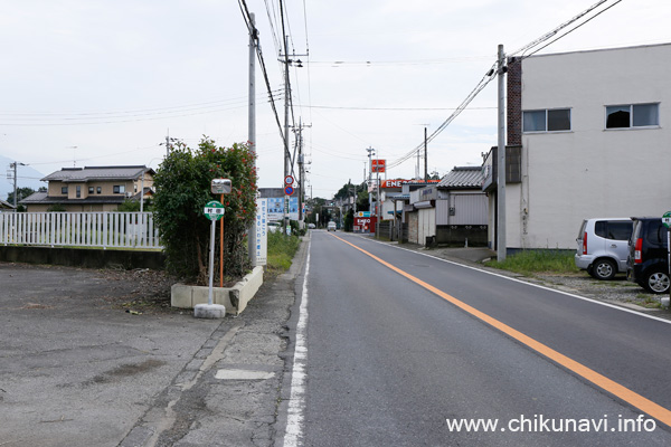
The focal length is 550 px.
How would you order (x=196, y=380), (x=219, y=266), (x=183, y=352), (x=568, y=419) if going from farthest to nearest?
(x=219, y=266)
(x=183, y=352)
(x=196, y=380)
(x=568, y=419)

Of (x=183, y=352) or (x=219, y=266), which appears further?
(x=219, y=266)

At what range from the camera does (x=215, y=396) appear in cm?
504

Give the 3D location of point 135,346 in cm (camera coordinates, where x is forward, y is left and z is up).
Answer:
(683, 250, -155)

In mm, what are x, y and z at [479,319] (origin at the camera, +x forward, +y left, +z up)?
(8922, -2347, -1562)

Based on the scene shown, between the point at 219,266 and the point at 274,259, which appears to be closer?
the point at 219,266

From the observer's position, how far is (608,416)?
14.6 feet

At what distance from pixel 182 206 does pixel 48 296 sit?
3665 millimetres

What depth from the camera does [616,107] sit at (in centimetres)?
2158

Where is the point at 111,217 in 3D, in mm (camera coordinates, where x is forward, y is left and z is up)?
(15797, 6484, 178)

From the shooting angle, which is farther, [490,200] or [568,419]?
[490,200]

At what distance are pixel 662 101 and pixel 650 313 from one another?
1442 centimetres

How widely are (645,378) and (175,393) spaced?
15.4ft

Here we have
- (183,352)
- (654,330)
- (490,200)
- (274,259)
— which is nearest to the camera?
(183,352)

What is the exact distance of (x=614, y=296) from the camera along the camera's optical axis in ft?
40.0

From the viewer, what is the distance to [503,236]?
20250 millimetres

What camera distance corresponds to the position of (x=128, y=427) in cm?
419

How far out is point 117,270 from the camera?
15602 millimetres

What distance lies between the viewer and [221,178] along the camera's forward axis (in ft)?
32.4

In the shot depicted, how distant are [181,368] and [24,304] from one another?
17.7 feet

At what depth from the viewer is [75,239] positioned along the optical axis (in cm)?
1678

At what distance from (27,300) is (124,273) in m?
4.88

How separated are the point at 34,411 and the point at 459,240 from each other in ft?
102
